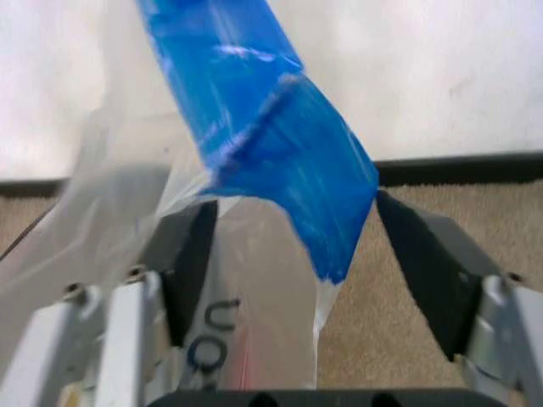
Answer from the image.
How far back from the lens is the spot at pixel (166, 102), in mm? 508 millimetres
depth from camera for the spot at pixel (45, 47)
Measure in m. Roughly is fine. 0.48 metres
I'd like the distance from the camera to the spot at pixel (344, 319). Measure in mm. 439 millimetres
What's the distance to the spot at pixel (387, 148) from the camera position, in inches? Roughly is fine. 20 inches
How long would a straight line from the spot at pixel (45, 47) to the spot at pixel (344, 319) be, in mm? 622 millimetres
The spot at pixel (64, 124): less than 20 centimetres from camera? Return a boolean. false
